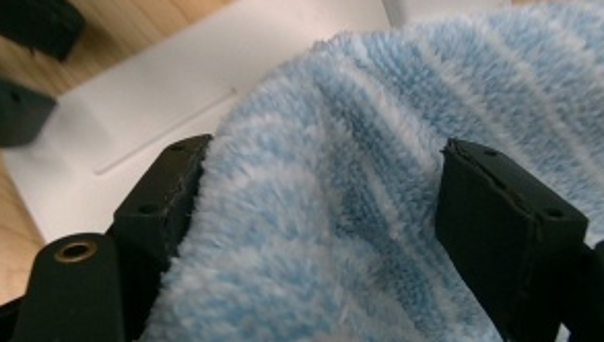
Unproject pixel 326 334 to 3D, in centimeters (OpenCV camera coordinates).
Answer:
(0.4, 2.4, 6.7)

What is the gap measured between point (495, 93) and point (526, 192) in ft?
0.153

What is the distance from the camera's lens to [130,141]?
169 millimetres

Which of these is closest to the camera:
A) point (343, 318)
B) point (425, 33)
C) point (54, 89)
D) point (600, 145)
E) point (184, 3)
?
point (343, 318)

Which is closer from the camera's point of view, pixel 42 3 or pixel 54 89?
pixel 42 3

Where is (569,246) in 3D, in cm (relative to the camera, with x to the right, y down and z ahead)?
(4.2, 1.2, 7.0)

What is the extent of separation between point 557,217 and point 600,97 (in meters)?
0.072

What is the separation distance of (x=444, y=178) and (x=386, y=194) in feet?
0.045

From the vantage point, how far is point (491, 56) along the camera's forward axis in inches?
4.45

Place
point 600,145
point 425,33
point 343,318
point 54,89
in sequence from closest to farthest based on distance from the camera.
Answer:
point 343,318 < point 425,33 < point 600,145 < point 54,89

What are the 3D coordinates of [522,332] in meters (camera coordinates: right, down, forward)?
(0.036, 0.026, 0.074)

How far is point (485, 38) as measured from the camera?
4.40 inches

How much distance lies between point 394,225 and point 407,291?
17mm

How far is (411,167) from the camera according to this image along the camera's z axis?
0.104 meters

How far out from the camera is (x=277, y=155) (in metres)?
0.086

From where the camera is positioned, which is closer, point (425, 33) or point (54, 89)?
point (425, 33)

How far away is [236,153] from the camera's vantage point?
0.088 meters

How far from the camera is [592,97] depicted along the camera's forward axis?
0.122m

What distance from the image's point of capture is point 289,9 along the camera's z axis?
0.202 m

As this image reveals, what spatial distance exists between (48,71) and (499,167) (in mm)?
178

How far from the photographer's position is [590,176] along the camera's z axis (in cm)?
13.0

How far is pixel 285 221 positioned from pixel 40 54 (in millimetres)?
165
